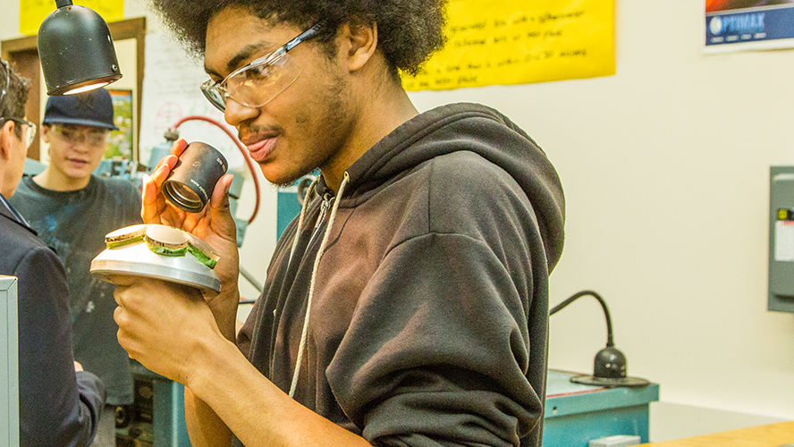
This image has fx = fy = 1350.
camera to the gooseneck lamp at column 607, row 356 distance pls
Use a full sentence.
The estimated depth of the gooseneck lamp at column 607, row 356 from the camera is 9.4 ft.
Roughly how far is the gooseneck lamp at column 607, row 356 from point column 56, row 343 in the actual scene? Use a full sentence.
Taking depth into account, the gooseneck lamp at column 607, row 356 and point column 56, row 343 are 3.9 ft apart.
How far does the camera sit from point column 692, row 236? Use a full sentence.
Measured from the camera, point column 692, row 236 is 10.0 ft away.
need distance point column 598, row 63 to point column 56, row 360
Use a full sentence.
The segment joining point column 598, row 63 and point column 56, row 360 has a length of 5.1 ft.
